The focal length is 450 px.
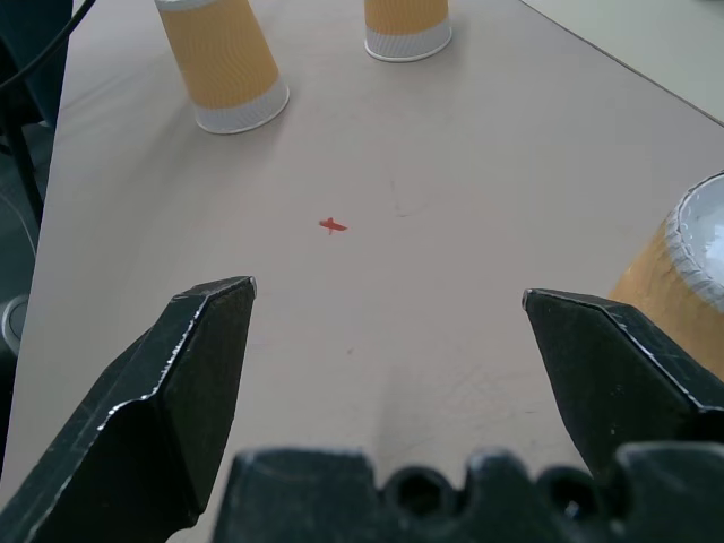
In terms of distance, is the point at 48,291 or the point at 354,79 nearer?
the point at 48,291

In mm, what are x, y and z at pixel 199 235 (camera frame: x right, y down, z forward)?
(-92, -21, 263)

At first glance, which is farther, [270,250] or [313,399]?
[270,250]

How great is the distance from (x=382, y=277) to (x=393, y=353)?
1.69 inches

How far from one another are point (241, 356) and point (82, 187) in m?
0.28

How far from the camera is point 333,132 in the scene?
1.023 ft

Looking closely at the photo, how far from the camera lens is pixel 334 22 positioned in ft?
1.39

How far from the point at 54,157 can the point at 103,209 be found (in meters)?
0.09

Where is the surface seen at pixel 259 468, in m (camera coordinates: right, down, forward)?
(-0.011, 0.022, 0.050)

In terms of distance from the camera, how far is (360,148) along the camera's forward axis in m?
0.30

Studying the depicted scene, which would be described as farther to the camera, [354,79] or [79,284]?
[354,79]

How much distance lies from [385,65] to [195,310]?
33.7 cm

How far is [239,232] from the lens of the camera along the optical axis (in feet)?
0.85

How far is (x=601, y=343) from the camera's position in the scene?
0.07 metres

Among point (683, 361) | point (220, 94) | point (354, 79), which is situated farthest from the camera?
point (354, 79)

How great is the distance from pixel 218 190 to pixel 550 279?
8.03 inches

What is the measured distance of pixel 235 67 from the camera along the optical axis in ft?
0.94

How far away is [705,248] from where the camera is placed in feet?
0.36

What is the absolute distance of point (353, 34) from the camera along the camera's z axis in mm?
402

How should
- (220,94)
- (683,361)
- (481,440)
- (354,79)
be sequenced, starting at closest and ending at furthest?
(683,361), (481,440), (220,94), (354,79)

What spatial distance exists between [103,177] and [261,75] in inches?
5.24

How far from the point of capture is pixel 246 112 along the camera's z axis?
0.31 metres

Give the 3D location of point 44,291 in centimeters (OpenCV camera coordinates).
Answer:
(-17.8, 1.2, 25.2)
